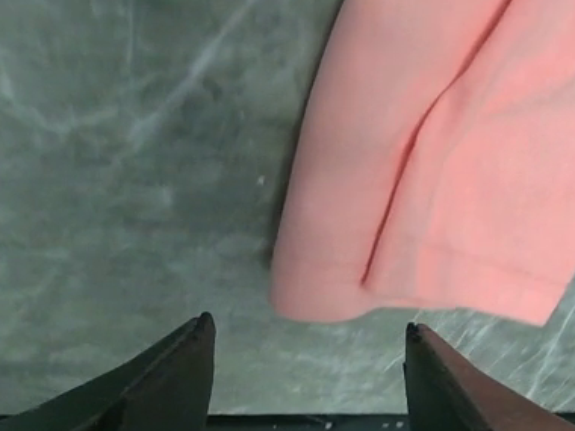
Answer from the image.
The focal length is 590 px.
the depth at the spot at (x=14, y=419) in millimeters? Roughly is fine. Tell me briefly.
I'd say 85 mm.
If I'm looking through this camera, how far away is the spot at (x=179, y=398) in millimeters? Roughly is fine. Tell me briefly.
Looks like 117 mm.
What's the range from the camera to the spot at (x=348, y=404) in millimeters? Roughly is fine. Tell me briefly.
Depth: 307 mm.
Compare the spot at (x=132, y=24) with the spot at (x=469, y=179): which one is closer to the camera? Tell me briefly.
The closer one is the spot at (x=132, y=24).
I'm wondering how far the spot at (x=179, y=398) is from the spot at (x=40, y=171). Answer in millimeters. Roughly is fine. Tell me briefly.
The distance is about 103 mm.
